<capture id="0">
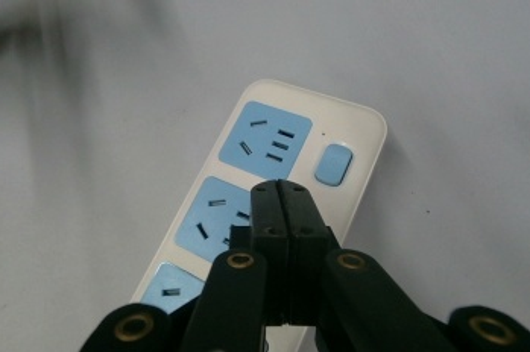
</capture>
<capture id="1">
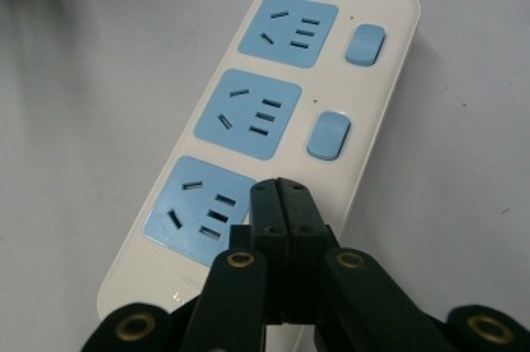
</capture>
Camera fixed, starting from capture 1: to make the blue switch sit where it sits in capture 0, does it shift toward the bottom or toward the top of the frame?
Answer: toward the bottom
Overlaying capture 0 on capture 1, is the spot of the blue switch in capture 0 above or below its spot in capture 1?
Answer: below
